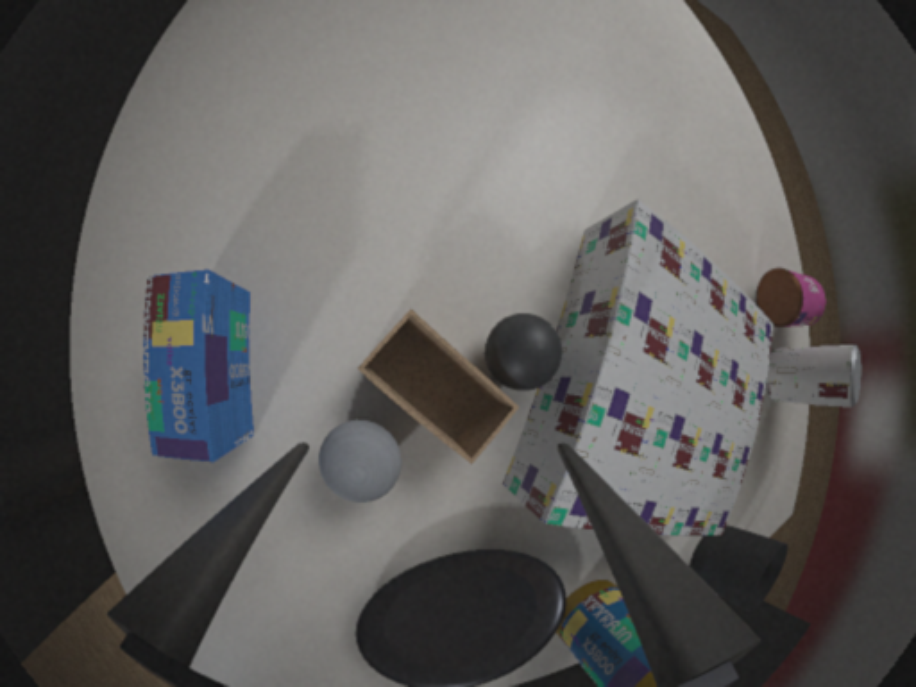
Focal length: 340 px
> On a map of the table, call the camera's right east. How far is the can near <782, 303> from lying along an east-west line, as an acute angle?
4°
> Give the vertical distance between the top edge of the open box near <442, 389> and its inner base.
3.5 cm
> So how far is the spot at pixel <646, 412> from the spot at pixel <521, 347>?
7.7 cm
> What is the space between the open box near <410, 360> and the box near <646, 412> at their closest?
2.5 cm
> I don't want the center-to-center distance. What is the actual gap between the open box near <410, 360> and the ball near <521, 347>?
0.6 cm
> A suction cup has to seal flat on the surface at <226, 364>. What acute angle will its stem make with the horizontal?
0°
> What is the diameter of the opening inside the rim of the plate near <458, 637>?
15.3 cm
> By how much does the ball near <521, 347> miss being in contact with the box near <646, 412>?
0.5 cm
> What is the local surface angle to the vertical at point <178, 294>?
90°
